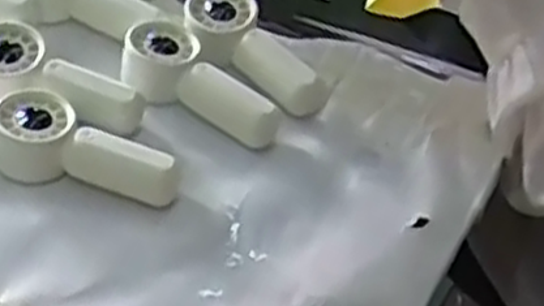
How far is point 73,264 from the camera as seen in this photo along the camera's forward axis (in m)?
0.509

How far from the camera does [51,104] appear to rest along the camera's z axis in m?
0.557

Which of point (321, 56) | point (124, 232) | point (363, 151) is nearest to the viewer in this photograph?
point (124, 232)

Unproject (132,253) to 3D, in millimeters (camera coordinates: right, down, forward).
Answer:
(-77, 55, 524)

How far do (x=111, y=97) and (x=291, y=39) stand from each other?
0.153 meters

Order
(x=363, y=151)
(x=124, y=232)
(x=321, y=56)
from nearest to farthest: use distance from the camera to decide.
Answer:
(x=124, y=232), (x=363, y=151), (x=321, y=56)

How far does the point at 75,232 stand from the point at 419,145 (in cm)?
22.0

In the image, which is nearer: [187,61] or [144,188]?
[144,188]

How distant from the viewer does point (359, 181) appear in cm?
57.5

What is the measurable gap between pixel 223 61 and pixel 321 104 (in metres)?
0.069

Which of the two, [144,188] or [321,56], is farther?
[321,56]

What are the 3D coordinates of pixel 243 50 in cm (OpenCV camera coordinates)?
(-1.9, -6.6, 62.2)

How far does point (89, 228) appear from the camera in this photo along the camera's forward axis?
529 millimetres

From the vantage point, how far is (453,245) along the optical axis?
1.823ft

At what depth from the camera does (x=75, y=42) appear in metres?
0.647

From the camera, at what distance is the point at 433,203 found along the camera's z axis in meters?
0.567

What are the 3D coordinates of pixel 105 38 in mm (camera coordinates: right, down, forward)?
(-112, -77, 644)

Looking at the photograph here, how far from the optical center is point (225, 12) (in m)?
0.637

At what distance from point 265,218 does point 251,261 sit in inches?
1.18

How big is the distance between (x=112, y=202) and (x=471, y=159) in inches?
8.73

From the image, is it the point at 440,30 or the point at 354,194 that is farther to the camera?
the point at 440,30

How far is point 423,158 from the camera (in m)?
0.592

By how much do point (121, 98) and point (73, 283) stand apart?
0.121m
